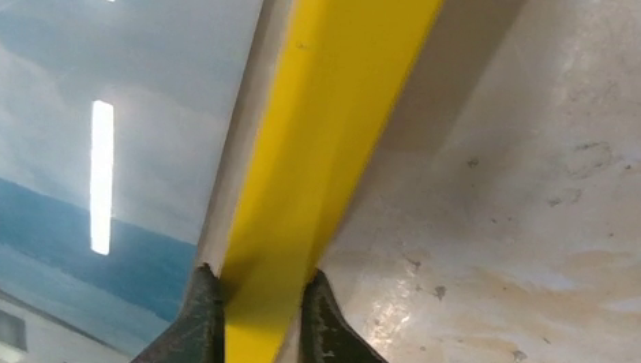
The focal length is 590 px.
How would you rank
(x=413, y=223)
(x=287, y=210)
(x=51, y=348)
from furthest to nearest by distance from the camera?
(x=51, y=348) → (x=413, y=223) → (x=287, y=210)

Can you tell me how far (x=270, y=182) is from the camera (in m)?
0.11

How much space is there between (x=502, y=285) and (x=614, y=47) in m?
0.06

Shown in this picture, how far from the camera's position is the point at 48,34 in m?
0.13

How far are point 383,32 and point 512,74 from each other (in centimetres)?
3.2

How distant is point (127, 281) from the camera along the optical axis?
18.1cm

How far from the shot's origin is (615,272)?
134 millimetres

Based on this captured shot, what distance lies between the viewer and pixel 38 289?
19.8 centimetres

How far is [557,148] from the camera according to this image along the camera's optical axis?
0.12 meters

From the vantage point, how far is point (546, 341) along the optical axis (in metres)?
0.15

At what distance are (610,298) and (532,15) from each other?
72 millimetres

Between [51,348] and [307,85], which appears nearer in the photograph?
[307,85]

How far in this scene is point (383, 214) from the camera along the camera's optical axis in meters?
0.14

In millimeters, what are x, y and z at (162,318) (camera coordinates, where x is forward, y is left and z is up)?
(188, 51, -45)

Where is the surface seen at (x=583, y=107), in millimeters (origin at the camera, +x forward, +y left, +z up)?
(113, -49, 14)

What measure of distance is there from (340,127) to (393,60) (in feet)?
0.05

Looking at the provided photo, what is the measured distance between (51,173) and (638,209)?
144 mm

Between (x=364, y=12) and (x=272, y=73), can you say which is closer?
(x=364, y=12)

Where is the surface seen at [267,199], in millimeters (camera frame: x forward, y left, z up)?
(113, 10, -4)

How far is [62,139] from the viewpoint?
150mm

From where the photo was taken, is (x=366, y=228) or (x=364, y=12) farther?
(x=366, y=228)

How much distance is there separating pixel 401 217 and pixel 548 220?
0.105 ft

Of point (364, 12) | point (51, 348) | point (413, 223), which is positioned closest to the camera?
point (364, 12)
